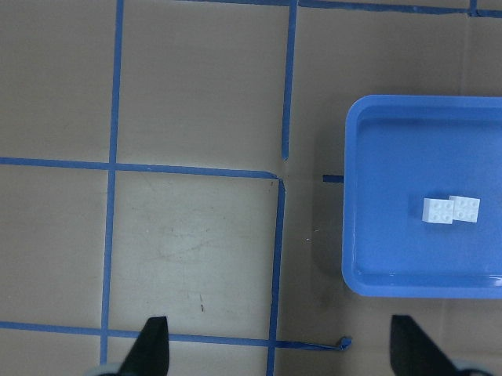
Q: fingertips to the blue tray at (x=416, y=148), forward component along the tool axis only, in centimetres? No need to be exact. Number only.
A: 36
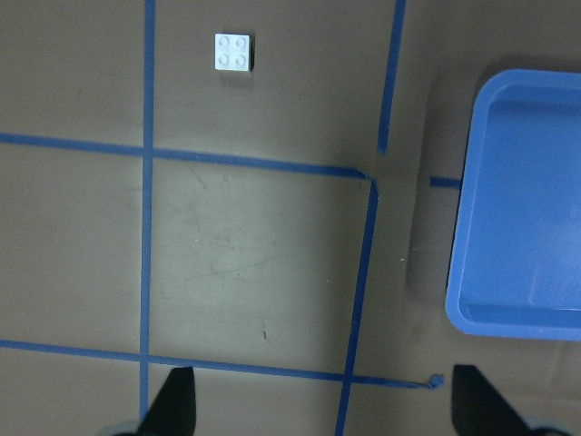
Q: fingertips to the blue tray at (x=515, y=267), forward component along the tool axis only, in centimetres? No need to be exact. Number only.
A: 30
